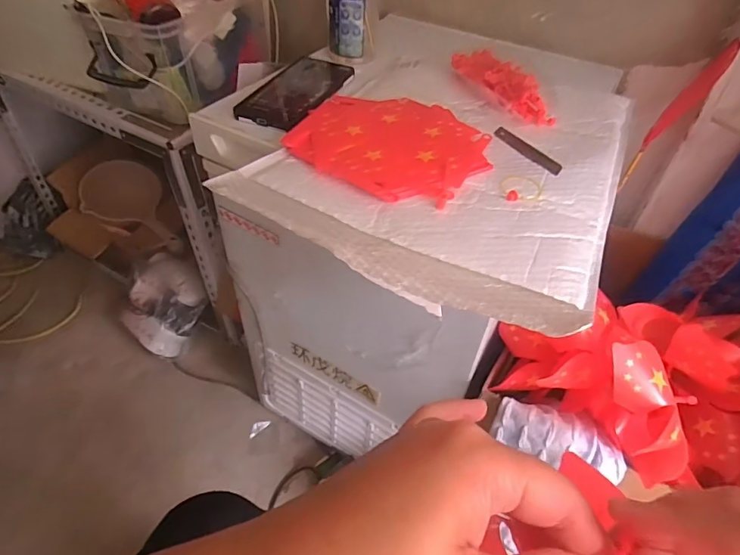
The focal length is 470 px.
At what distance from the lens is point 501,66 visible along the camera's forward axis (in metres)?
0.566

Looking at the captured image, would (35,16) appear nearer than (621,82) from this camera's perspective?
No

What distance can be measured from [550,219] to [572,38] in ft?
1.431

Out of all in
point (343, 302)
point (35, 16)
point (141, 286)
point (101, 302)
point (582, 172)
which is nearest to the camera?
point (582, 172)

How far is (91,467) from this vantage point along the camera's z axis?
2.824ft

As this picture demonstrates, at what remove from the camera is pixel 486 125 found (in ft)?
1.731

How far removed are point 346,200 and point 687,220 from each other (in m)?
0.546

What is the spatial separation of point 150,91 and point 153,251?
16.54 inches

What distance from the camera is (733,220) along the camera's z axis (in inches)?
23.67

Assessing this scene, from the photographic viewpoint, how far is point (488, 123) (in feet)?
1.741

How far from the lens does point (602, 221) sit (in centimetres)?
41.4

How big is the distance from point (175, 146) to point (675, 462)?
746mm

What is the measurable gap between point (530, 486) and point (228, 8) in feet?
2.747

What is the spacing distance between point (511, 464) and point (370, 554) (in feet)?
0.180

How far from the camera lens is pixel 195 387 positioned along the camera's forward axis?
97.7 cm

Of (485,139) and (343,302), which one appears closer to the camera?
(485,139)

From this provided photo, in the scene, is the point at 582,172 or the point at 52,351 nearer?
the point at 582,172

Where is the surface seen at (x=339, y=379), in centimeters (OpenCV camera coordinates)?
(-4.6, 15.4, 71.2)

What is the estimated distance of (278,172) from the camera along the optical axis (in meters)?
0.420

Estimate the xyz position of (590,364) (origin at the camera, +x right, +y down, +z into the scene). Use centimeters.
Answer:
(22.1, 8.7, 47.3)

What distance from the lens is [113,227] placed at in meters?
1.067

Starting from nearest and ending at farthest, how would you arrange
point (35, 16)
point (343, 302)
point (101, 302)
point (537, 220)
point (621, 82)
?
point (537, 220) < point (343, 302) < point (621, 82) < point (35, 16) < point (101, 302)

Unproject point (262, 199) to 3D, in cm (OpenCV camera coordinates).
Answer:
(-8.7, -6.4, 38.5)
